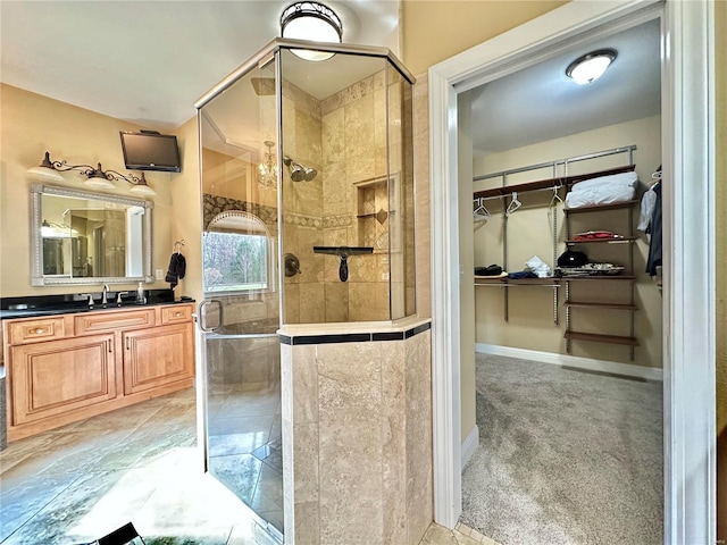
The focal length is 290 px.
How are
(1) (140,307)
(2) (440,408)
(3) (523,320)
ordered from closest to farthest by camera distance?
(2) (440,408) → (1) (140,307) → (3) (523,320)

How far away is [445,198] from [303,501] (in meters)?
1.33

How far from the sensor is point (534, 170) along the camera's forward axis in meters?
3.31

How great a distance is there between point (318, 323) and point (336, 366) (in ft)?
0.92

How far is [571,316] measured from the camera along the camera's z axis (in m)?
3.17

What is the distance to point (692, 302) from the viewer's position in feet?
2.74

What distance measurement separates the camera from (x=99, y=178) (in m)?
2.61

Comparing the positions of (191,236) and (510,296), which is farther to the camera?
(510,296)

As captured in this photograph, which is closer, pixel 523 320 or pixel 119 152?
pixel 119 152

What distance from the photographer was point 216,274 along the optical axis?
1771 millimetres

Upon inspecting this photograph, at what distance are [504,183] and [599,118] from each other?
1011mm

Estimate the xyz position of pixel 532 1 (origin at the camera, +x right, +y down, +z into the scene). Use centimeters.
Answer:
(63, -101, 107)

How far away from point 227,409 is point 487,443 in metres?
1.64

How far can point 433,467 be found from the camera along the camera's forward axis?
1301 millimetres

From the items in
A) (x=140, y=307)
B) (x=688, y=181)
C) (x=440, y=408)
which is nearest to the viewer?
(x=688, y=181)

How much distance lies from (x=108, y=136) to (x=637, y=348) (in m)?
5.54

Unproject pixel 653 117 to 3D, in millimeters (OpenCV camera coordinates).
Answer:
(2694, -1439, 2674)

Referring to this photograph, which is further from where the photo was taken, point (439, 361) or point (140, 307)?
point (140, 307)

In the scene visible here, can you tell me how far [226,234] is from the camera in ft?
5.96

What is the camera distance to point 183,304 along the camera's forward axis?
2.84 meters

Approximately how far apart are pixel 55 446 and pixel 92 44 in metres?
2.69

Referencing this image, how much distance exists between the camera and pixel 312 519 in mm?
1092

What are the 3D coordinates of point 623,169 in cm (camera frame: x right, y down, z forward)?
(244, -97, 271)
